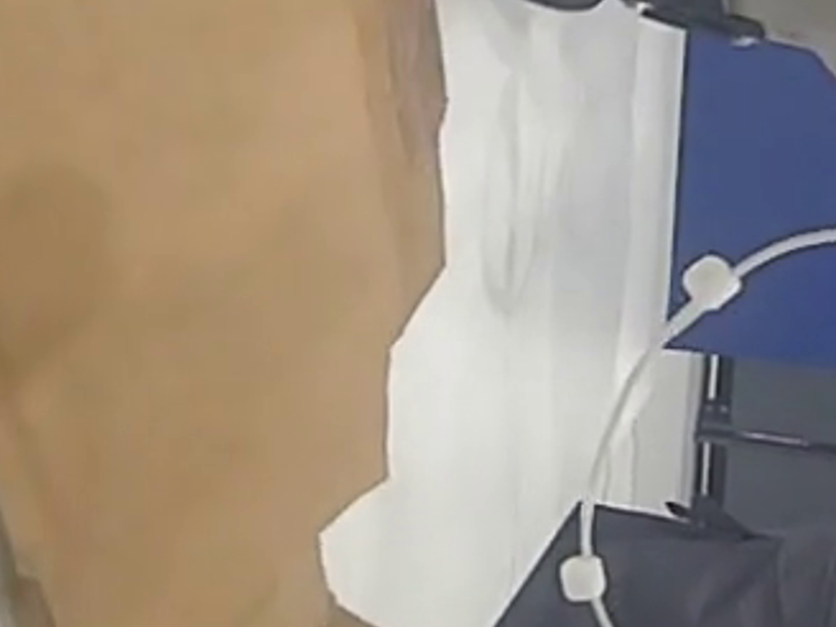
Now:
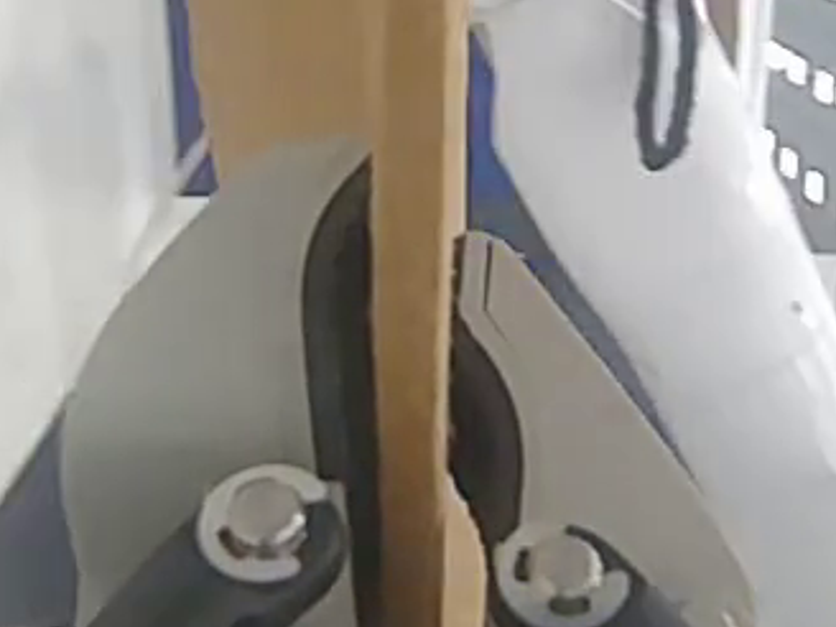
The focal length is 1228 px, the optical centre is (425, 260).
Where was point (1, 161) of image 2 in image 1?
[535, 294]
